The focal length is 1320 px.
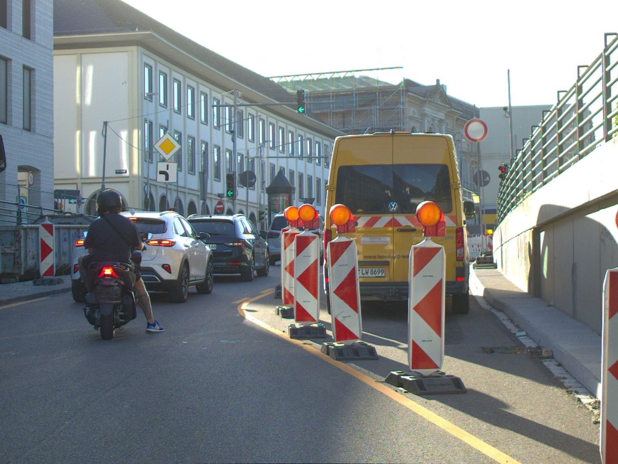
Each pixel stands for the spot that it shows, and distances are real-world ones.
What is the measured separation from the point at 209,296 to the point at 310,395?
40.5ft

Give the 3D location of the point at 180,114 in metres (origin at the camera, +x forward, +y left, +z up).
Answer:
(72.79, 7.06, 6.44)

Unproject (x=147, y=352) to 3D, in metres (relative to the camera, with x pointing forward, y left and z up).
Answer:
(13.83, 1.69, -1.25)

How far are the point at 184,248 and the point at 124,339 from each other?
5882mm

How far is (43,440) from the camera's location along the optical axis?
8636 millimetres

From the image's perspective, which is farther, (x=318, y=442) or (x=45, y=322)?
(x=45, y=322)

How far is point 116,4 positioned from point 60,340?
196 ft

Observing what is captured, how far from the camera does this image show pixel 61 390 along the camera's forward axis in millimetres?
10889

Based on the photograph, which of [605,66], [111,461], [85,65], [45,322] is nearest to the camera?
[111,461]

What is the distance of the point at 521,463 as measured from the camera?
777 cm

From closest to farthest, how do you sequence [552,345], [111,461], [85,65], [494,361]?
[111,461] < [494,361] < [552,345] < [85,65]

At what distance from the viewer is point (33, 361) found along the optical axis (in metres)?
13.0

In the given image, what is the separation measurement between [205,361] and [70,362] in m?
1.32

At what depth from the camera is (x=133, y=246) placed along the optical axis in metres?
15.5

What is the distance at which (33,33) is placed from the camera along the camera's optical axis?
172ft

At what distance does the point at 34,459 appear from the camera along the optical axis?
794cm

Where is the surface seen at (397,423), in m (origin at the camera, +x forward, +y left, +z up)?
(9.41, -0.63, -1.35)

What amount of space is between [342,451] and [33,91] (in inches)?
1808

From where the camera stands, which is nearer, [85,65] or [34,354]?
[34,354]

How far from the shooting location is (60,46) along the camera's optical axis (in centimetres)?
5523

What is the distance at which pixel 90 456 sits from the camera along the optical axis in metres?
8.03

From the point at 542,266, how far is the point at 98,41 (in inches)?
2008

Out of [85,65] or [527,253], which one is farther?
[85,65]
